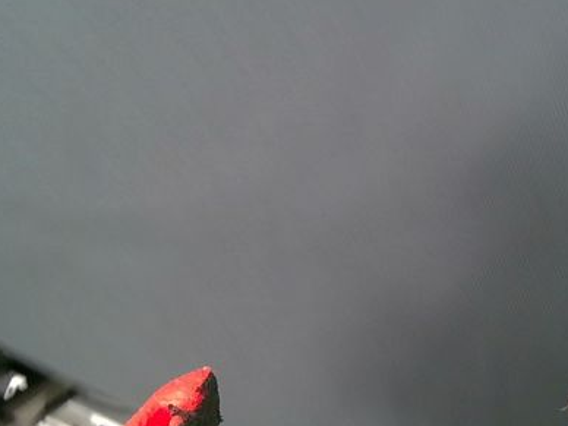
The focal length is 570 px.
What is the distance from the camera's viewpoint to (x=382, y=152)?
18.0cm

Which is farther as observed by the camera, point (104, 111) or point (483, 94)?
point (104, 111)

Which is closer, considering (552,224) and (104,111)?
(552,224)

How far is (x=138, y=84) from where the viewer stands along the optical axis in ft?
0.63

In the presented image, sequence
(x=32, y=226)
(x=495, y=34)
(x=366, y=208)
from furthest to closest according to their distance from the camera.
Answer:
(x=32, y=226)
(x=366, y=208)
(x=495, y=34)

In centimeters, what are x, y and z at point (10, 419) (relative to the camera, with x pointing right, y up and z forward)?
(-26.4, -20.1, 56.2)

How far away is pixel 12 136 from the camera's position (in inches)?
8.13

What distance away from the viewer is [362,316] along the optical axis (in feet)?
0.64

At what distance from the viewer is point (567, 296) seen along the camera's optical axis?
0.18 m

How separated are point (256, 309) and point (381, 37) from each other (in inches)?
3.98

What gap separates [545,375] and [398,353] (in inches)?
2.04

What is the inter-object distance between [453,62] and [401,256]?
6.4 cm

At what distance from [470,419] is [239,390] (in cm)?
8.7

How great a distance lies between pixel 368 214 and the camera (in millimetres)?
186

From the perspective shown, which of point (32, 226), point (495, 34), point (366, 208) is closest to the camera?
point (495, 34)

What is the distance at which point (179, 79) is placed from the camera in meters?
0.19

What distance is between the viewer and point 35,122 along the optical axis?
0.20m

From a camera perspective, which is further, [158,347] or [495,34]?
[158,347]

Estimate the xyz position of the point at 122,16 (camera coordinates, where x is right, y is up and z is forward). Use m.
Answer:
(-0.050, 0.061, 0.188)

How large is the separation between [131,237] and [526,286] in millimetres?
138

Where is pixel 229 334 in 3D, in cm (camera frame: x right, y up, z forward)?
(-2.0, -4.5, 20.9)

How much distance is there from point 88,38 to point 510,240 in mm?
151

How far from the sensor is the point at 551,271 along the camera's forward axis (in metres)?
0.18
